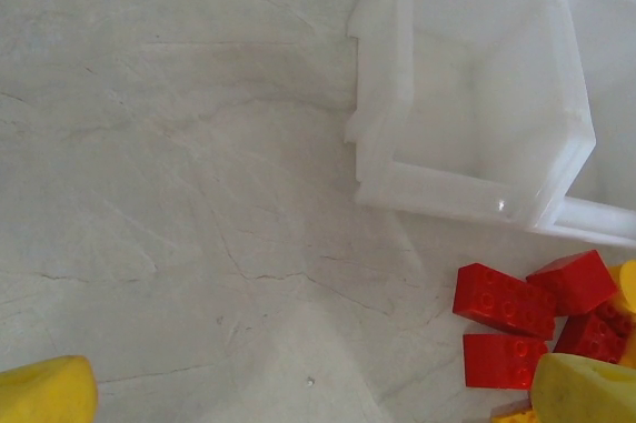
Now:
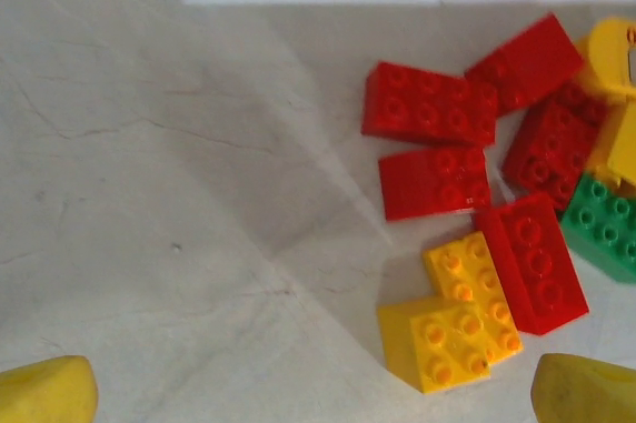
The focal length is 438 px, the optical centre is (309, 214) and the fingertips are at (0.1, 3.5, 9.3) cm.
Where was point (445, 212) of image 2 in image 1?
[517, 388]
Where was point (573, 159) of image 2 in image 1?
[609, 361]
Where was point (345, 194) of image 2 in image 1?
[437, 359]
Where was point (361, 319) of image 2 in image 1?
out of view
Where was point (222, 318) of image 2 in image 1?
out of view
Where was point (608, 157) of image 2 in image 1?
out of view
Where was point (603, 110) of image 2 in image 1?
[629, 326]
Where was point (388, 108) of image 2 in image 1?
[482, 299]
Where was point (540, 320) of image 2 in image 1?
out of view
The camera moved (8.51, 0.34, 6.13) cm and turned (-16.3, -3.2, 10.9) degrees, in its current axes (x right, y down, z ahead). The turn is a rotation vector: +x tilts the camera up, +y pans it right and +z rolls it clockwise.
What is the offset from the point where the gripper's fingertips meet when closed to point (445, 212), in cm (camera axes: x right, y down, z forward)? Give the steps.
In image 1: (517, 388)
Lens distortion: small
With the camera's turn undone = (517, 388) rotated by (16.3, 3.2, -10.9) degrees = (552, 216)
Parallax in x = 552 − 445 = 107 px
Pixels from centre = 552 − 309 = 243 px
Depth = (focal length × move right − pixels from centre × move ahead) ÷ parallax = (438 × 8.51 − 243 × 6.13) ÷ 107 = (3727.38 − 1489.59) ÷ 107 = 2237.79 ÷ 107 = 20.9 cm
Right of the camera = (x − centre x) × depth ÷ focal length = (445 − 309) × 20.9 ÷ 438 = 6.5 cm
Down from the camera = (y − centre y) × depth ÷ focal length = (212 − 214) × 20.9 ÷ 438 = -0.1 cm
From the fingertips = (right, down, depth) − fingertips = (6.5, -0.1, 20.9) − (0.1, 3.5, 9.3) = (6.4, -3.6, 11.6) cm
If I closed now, would that point be between the fingertips? no
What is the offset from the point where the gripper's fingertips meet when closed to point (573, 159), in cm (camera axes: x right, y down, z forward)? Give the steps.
In image 1: (609, 361)
Lens distortion: small
With the camera's turn undone = (609, 361) rotated by (16.3, 3.2, -10.9) degrees = (646, 174)
Parallax in x = 646 − 573 = 73 px
Pixels from centre = 646 − 309 = 337 px
Depth = (focal length × move right − pixels from centre × move ahead) ÷ parallax = (438 × 8.51 − 337 × 6.13) ÷ 73 = (3727.38 − 2065.81) ÷ 73 = 1661.57 ÷ 73 = 22.8 cm
Right of the camera = (x − centre x) × depth ÷ focal length = (573 − 309) × 22.8 ÷ 438 = 13.7 cm
Down from the camera = (y − centre y) × depth ÷ focal length = (159 − 214) × 22.8 ÷ 438 = -2.9 cm
From the fingertips = (right, down, depth) − fingertips = (13.7, -2.9, 22.8) − (0.1, 3.5, 9.3) = (13.6, -6.4, 13.5) cm
If I closed now, would that point be between the fingertips? no
